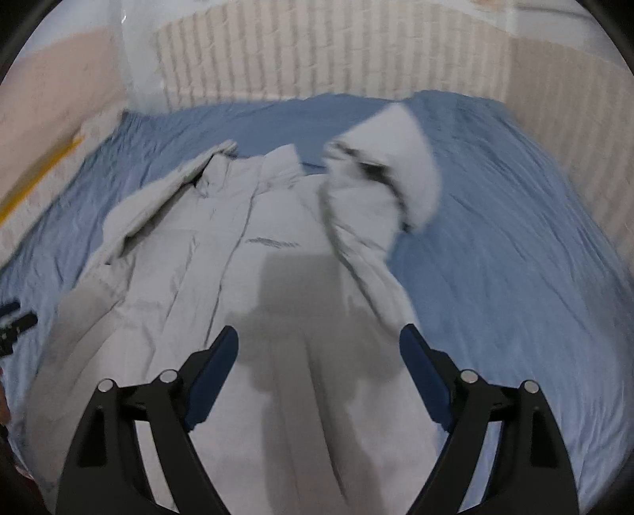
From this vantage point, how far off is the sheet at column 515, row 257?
13.6 inches

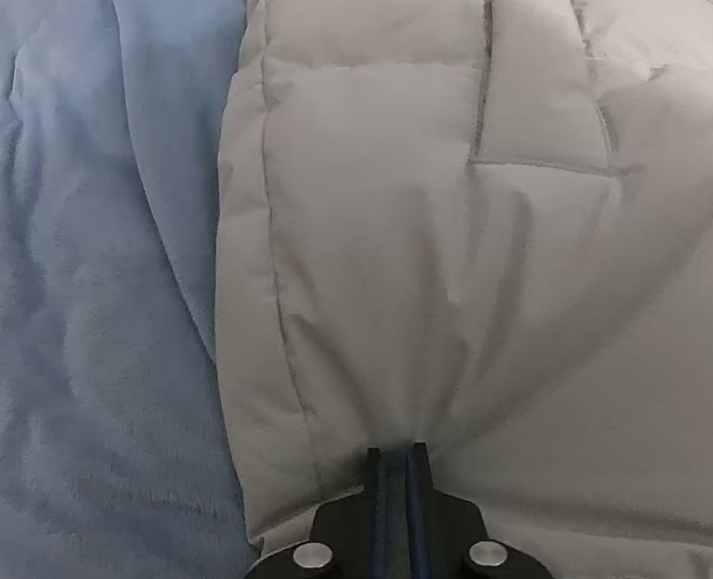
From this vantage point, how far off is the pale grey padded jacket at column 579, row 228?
4.3 inches

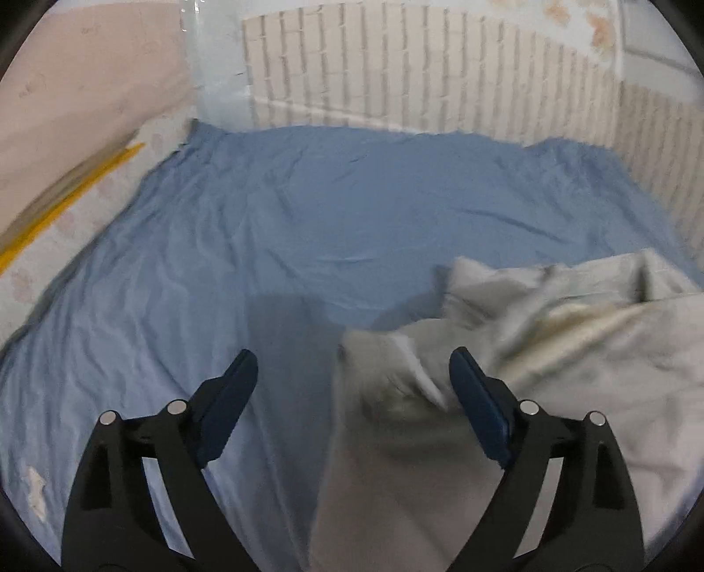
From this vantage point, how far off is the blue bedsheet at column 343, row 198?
21.9 inches

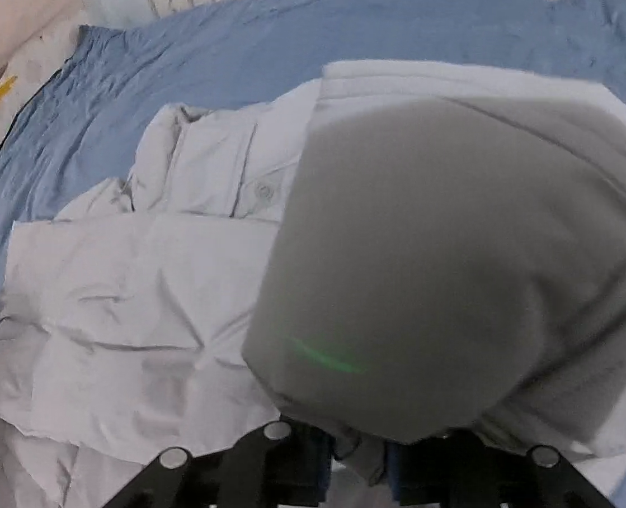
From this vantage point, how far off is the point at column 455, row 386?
2.6 inches

